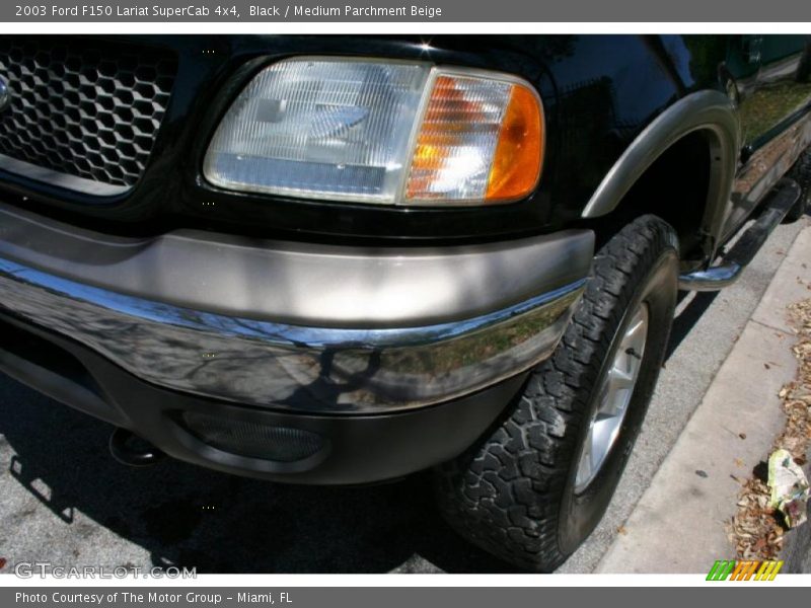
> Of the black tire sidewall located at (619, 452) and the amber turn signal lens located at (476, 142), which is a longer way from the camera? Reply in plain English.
Of the black tire sidewall located at (619, 452) and the amber turn signal lens located at (476, 142), the camera is farther from the black tire sidewall.
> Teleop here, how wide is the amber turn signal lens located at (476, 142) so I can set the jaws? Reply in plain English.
The amber turn signal lens located at (476, 142) is roughly 0.20 metres across.
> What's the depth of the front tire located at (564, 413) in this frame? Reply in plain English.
Measured from the camera, the front tire located at (564, 413) is 1.83 metres away.
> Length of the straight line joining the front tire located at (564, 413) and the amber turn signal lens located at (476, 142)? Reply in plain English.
Straight-line distance, the front tire located at (564, 413) to the amber turn signal lens located at (476, 142): 0.51 metres.
